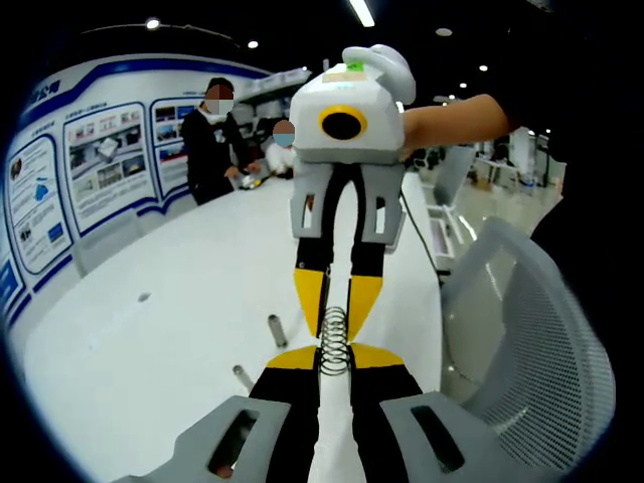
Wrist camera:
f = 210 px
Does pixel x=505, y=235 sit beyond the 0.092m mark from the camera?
yes
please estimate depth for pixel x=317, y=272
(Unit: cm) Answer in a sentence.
In camera coordinates, pixel x=317, y=272 has a depth of 13.6cm.
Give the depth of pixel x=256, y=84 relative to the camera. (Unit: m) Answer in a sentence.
Looking through the camera, pixel x=256, y=84 is about 2.081m away.
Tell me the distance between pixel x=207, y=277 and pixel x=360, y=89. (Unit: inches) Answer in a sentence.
The vector from pixel x=207, y=277 to pixel x=360, y=89 has a length of 18.7in.
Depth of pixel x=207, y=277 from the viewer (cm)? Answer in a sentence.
In this image, the depth of pixel x=207, y=277 is roughly 43.0cm.
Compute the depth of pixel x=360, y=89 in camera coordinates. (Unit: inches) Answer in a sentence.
The distance from the camera to pixel x=360, y=89 is 3.5in.
